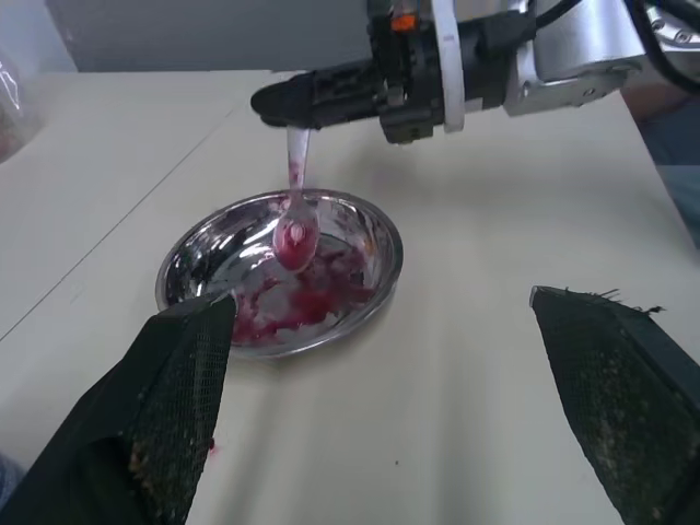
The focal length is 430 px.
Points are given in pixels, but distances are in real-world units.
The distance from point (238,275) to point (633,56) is 23.4 centimetres.
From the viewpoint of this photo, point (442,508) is 16.9 centimetres away.
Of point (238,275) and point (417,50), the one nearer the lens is point (417,50).
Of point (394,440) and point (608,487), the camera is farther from point (394,440).
